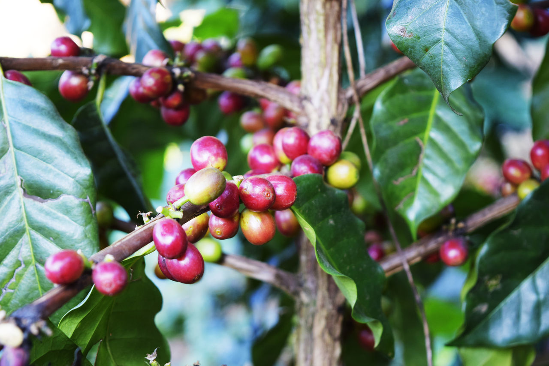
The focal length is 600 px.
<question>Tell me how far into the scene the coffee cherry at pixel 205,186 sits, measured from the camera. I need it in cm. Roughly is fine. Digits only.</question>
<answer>21</answer>
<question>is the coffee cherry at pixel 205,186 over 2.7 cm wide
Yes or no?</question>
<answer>no</answer>
